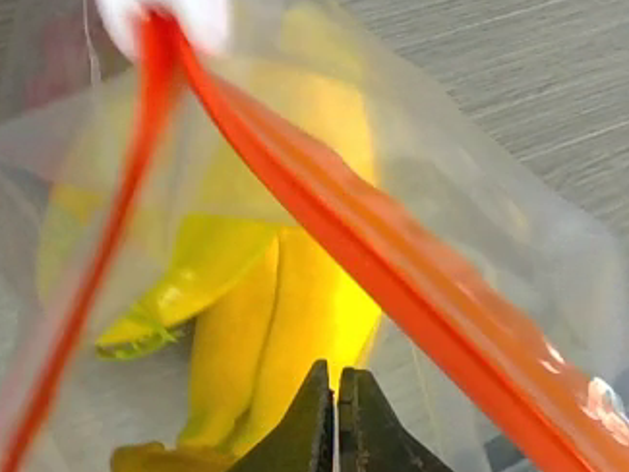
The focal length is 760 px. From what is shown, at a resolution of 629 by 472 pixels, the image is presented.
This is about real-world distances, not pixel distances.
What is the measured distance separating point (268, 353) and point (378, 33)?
138 millimetres

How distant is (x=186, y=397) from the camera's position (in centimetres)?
32.8

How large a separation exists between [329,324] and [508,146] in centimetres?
13.9

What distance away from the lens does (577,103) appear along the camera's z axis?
1.214 feet

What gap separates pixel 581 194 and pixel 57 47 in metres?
0.260

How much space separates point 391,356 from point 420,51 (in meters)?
0.143

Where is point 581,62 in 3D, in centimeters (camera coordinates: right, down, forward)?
(12.9, -8.3, 36.4)

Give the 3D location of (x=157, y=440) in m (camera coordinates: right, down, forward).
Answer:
(-0.068, 0.089, 0.328)

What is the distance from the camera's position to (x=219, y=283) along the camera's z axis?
22.2 cm

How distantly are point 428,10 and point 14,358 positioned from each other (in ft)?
0.702

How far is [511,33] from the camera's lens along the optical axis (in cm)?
34.3

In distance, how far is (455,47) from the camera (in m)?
0.333

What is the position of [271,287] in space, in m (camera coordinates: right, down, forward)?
(-0.016, 0.020, 0.285)

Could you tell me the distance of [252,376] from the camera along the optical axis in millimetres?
281

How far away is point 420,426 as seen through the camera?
38.5 centimetres

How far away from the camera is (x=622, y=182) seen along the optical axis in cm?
39.8

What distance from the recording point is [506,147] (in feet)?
1.179

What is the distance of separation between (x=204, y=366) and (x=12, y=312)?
0.074 meters
